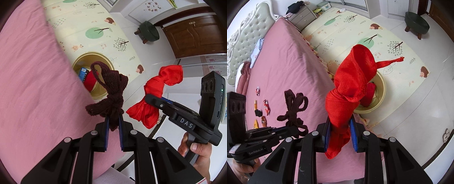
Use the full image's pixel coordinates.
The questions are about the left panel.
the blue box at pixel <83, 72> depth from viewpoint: 25.3in
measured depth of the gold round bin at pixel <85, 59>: 20.5in
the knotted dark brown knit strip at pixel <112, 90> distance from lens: 4.2in
